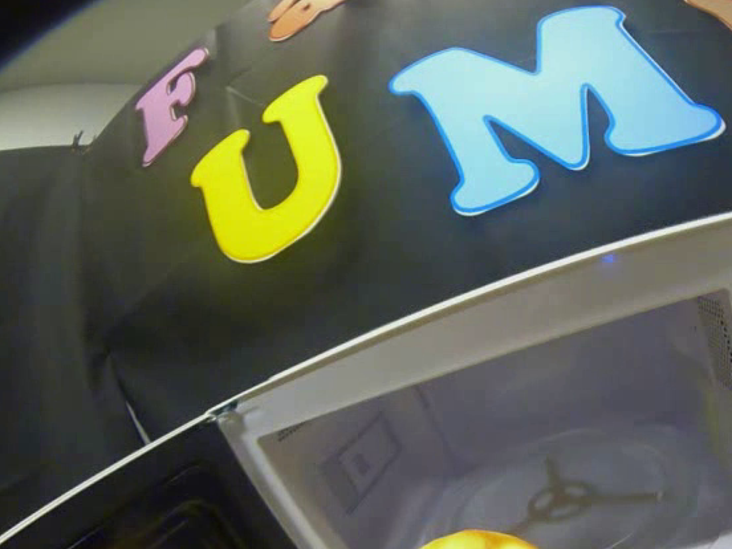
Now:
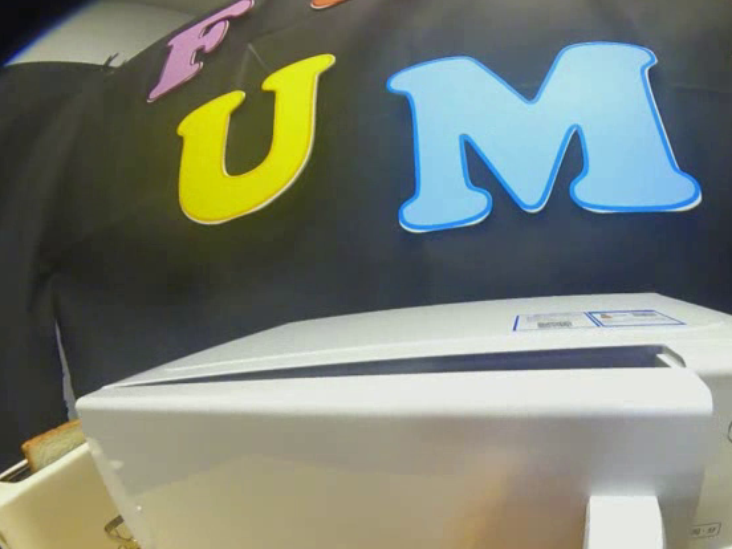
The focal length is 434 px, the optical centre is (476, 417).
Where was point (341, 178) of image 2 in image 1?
[378, 186]
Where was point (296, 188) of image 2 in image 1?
[339, 204]
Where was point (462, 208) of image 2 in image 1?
[511, 182]
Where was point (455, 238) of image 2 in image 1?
[514, 212]
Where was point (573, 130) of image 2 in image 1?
[585, 89]
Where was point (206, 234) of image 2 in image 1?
[259, 272]
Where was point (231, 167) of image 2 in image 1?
[263, 201]
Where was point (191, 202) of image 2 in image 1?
[233, 245]
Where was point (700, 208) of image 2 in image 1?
[727, 133]
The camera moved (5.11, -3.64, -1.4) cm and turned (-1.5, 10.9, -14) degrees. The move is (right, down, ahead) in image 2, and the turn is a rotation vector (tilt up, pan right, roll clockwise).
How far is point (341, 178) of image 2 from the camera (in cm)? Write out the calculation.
Match in image 1: (378, 186)
Lens distortion: too large to triangulate
Estimated depth ≈ 45.8 cm
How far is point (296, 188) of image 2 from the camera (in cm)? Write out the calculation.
Match in image 1: (339, 204)
Lens distortion: too large to triangulate
Estimated depth ≈ 47.2 cm
